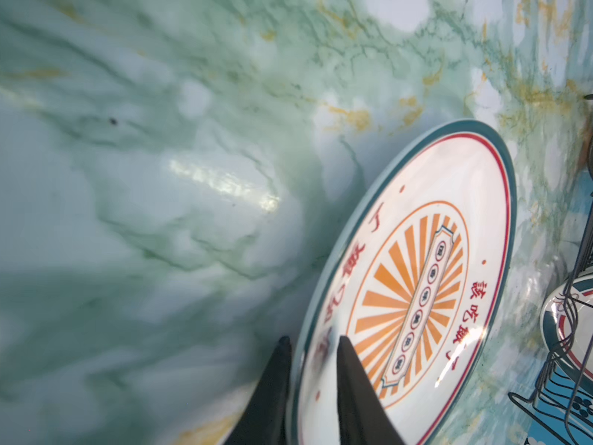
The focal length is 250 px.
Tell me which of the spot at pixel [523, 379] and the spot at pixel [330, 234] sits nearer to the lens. the spot at pixel [330, 234]
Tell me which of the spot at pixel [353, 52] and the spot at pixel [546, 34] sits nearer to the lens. the spot at pixel [353, 52]
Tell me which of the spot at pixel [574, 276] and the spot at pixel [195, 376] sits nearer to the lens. the spot at pixel [195, 376]
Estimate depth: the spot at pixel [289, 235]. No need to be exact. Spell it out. eighty-nine millimetres
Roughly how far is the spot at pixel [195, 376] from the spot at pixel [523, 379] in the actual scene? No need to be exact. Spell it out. five hundred sixty-eight millimetres
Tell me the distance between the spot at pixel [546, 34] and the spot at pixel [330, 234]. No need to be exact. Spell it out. two hundred twenty-eight millimetres
